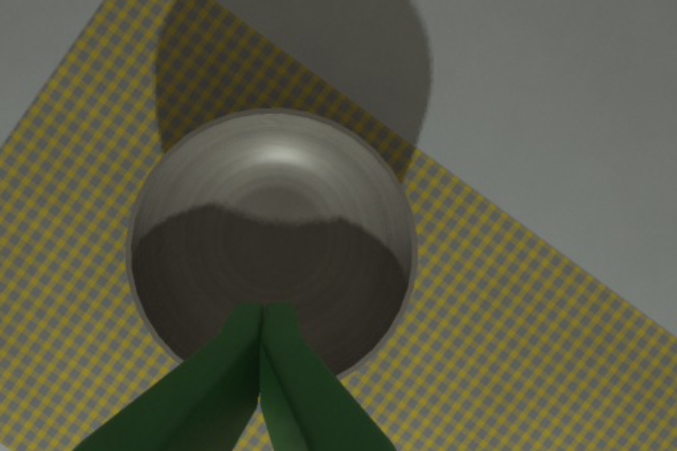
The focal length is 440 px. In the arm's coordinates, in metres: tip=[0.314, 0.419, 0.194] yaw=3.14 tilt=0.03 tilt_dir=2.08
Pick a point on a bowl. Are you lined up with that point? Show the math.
Bowl: at (273, 236)
Spot straight below the gripper: (276, 245)
Error right in the image ~ -0.002 m
Error up in the image ~ 0.005 m
Image right, in the arm's axes = (cos(yaw), sin(yaw)) = (cos(3.14), sin(3.14)) = (-1.000, 0.002)
Image up, in the arm's axes = (-sin(yaw), cos(yaw)) = (-0.002, -1.000)
Move = error right * image right + error up * image up = -0.002 * (-1.000, 0.002) + 0.005 * (-0.002, -1.000) = (0.002, -0.005) m
New position = tip + move = (0.314, 0.419) + (0.002, -0.005) = (0.316, 0.414) m
Distance to move = sqrt(0.002**2 + (-0.005)**2) = 0.005 m
Lined up (within 0.02 m)? 0.005 < 0.02, so yes
